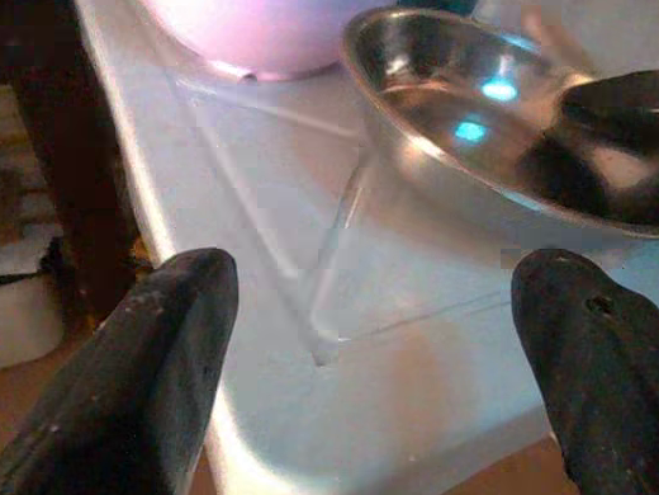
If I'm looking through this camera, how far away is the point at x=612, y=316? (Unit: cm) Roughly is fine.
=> The depth is 7 cm.
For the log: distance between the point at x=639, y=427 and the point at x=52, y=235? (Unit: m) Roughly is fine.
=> Around 0.88 m, point to point.
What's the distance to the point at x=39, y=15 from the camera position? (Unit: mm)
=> About 393 mm.
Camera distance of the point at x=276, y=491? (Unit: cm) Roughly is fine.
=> Its depth is about 12 cm.
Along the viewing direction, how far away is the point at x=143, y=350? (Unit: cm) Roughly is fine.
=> 6 cm.
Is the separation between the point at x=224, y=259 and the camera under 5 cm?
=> no
